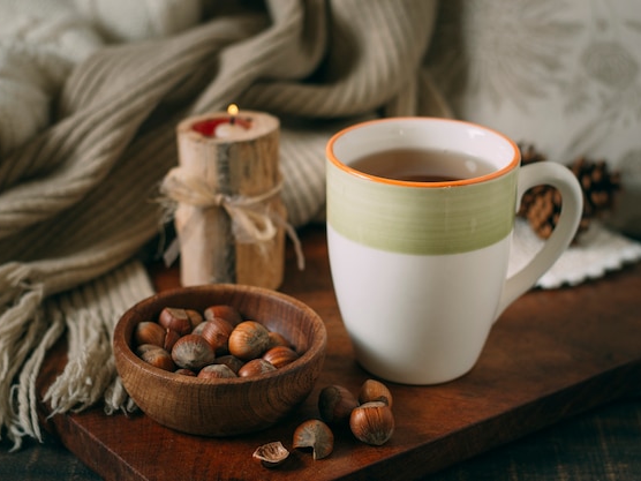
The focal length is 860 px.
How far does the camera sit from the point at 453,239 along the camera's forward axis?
552 mm

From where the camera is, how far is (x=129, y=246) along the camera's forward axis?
77cm

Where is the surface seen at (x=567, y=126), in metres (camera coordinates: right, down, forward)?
(0.25, -0.12, 0.87)

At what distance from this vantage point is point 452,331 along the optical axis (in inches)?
23.3

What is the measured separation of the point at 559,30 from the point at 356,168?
344mm

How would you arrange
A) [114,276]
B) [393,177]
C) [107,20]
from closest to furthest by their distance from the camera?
[393,177] < [114,276] < [107,20]

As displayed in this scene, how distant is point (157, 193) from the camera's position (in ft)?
2.70

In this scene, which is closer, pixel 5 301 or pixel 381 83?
pixel 5 301

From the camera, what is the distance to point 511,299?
2.07 feet

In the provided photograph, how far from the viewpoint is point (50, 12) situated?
2.92 ft

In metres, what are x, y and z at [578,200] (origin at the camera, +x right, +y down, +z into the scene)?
(0.18, -0.03, 0.61)

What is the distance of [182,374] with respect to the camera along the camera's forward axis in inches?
21.3

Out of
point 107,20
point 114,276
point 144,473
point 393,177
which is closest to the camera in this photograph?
point 144,473

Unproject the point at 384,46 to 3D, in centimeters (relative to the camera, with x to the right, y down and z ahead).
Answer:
(7, -20, 87)

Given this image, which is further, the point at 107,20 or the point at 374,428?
the point at 107,20

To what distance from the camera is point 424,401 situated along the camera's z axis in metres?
0.59

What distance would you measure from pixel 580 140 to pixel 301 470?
19.7 inches

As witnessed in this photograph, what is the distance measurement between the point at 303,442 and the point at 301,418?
0.04 m

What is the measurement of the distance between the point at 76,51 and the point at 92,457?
0.47 metres

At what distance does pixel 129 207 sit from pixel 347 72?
28 cm

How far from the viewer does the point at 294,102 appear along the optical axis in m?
0.87

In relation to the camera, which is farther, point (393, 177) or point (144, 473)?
point (393, 177)

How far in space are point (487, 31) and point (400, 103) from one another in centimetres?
12
